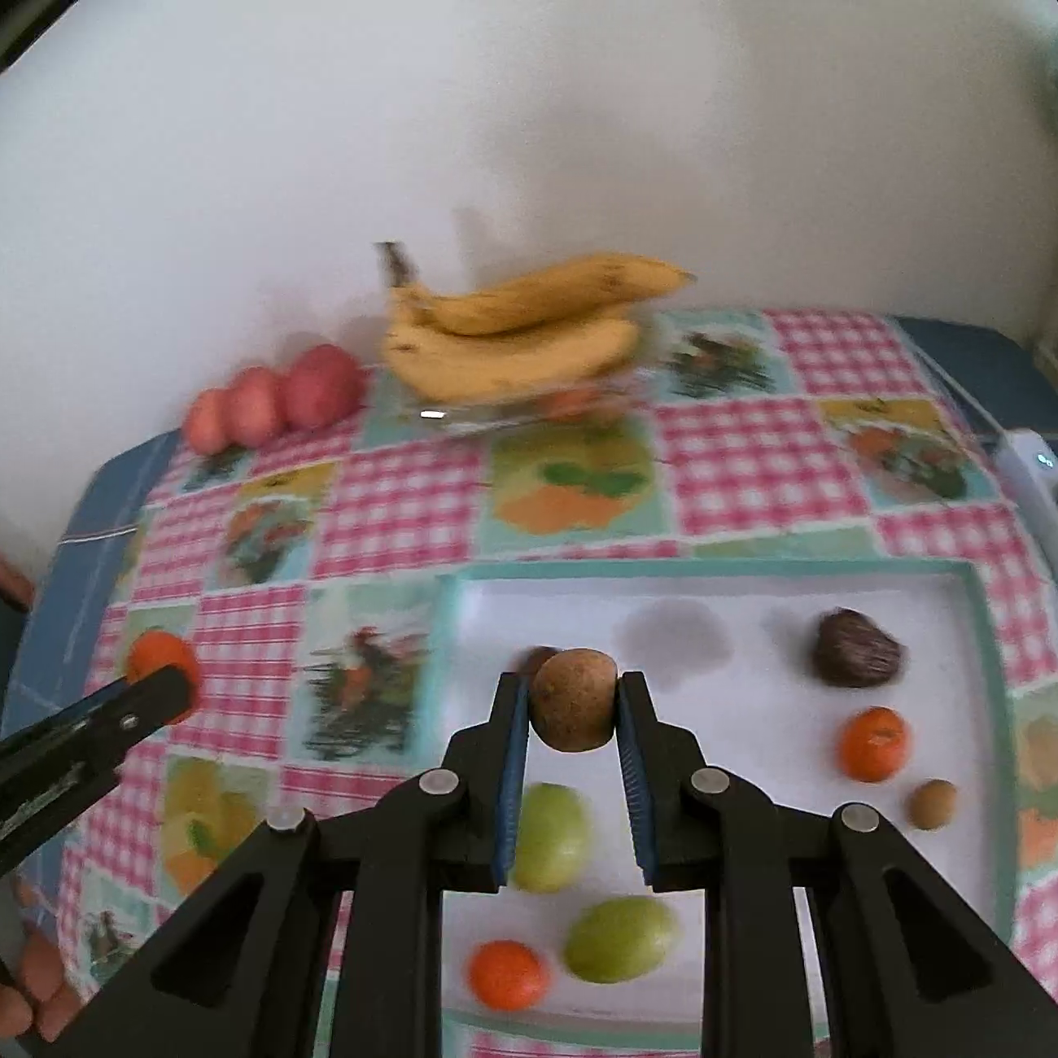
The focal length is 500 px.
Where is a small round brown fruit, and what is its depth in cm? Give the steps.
Position in the image: (574, 684)
Edges: (568, 751), (576, 649)
Size in pixels = sqrt((576 - 568)^2 + (751 - 649)^2) = 102 px
Actual size: about 2.5 cm
Depth = focal length * actual size / size in pixels = 500 * 2.5 / 102 = 12.3 cm
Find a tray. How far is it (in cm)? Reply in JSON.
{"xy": [719, 633], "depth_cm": 24.6}
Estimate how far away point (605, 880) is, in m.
0.193
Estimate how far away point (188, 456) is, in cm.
44.7
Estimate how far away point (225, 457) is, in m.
0.426
